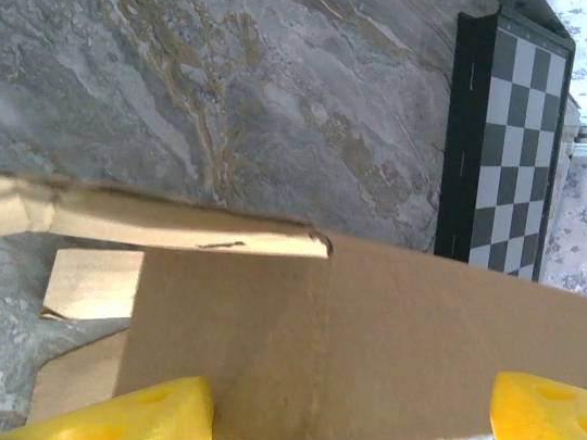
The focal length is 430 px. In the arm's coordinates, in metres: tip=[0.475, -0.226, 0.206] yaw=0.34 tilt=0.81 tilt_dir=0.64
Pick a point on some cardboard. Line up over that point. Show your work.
Cardboard: at (75, 380)
Spot straight below the gripper: (331, 387)
Gap right in the picture ≈ -0.021 m
Gap up in the picture ≈ -0.070 m
Picture right, in the arm's axes = (cos(yaw), sin(yaw)) = (cos(0.34), sin(0.34)) = (0.943, 0.333)
Picture up, in the arm's axes = (-sin(yaw), cos(yaw)) = (-0.333, 0.943)
Move = gap right × picture right + gap up × picture up = -0.021 × (0.943, 0.333) + (-0.070) × (-0.333, 0.943) = (0.004, -0.073) m
Goal = tip + move = (0.475, -0.226) + (0.004, -0.073) = (0.479, -0.299) m
Length of the move = √(0.004² + (-0.073)²) = 0.073 m
Lined up already (within 0.02 m)? 0.073 ≥ 0.02, so no
